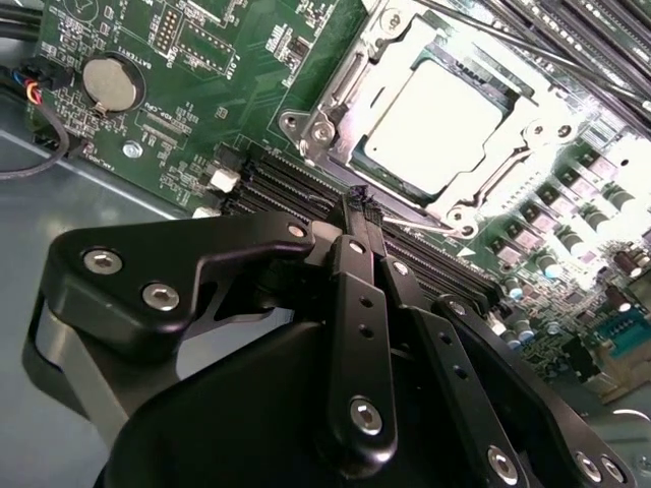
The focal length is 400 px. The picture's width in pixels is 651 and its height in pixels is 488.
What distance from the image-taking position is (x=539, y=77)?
0.149 meters

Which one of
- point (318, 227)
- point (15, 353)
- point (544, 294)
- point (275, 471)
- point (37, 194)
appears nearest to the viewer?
point (275, 471)

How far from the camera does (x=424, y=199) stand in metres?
0.176

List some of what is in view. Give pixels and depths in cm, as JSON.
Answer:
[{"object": "cpu cover", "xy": [350, 80], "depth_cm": 14.7}, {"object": "coin battery", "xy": [106, 82], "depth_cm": 15.2}, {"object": "thin silver locking lever", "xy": [418, 222], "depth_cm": 18.5}]

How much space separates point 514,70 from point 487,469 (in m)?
0.138

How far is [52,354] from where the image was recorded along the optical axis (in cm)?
7.4

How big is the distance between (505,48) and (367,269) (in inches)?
3.88

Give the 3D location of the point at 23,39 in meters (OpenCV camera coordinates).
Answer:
(-0.121, -0.081, 0.160)

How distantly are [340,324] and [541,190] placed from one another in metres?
0.137

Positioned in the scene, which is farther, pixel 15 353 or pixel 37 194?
pixel 15 353

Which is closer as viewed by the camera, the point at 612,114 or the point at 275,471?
the point at 275,471

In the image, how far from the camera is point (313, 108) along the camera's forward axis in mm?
156

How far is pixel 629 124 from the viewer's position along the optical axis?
157mm

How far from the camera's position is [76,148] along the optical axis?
16.7 centimetres

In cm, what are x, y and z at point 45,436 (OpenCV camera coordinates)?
(-17.8, 12.4, 25.3)

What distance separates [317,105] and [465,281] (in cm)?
11.4

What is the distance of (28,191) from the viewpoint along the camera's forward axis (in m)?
0.151

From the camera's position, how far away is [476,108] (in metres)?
0.150
